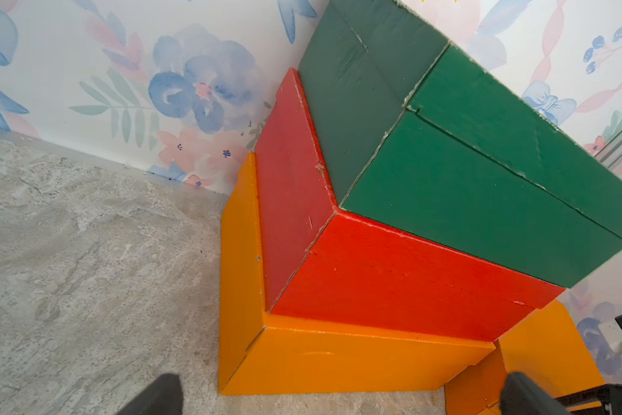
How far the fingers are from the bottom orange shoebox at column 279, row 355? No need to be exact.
24 centimetres

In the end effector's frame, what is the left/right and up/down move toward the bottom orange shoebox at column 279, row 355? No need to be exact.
left: 6 centimetres and down: 18 centimetres

